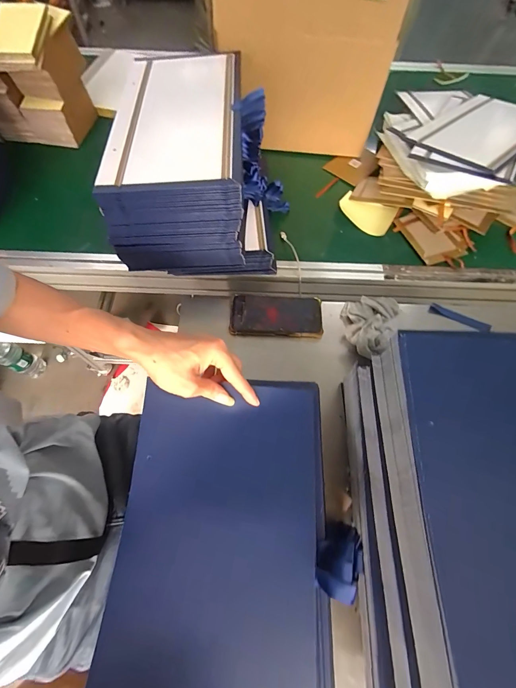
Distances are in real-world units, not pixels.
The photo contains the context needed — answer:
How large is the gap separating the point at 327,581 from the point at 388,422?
17.9 cm

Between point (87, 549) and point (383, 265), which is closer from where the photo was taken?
point (87, 549)

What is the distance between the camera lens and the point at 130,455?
51.1 cm

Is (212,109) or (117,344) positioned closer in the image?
(117,344)

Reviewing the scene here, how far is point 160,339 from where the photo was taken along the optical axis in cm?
32.9

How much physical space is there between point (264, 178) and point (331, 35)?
0.284 metres

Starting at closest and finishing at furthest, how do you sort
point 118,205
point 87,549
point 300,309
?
1. point 87,549
2. point 118,205
3. point 300,309

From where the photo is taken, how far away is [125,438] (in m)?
0.525

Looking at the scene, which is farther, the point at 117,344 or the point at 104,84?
the point at 104,84

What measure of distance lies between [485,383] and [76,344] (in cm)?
48.2

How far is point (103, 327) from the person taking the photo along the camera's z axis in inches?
13.05

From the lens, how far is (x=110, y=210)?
0.453m

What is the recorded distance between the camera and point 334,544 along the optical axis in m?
0.331

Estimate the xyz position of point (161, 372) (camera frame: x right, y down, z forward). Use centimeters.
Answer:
(-10.2, 3.1, 32.5)

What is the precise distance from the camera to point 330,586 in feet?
1.001

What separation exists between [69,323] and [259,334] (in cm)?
29.3

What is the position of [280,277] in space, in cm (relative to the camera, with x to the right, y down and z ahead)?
(4.7, -13.8, 64.1)

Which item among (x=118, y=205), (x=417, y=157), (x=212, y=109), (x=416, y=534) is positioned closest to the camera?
(x=416, y=534)

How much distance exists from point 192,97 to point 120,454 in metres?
0.916

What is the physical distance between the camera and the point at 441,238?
681 millimetres

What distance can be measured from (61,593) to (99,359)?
2.674 feet

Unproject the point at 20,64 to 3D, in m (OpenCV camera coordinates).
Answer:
(-0.491, -0.579, 0.635)

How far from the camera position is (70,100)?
0.815m
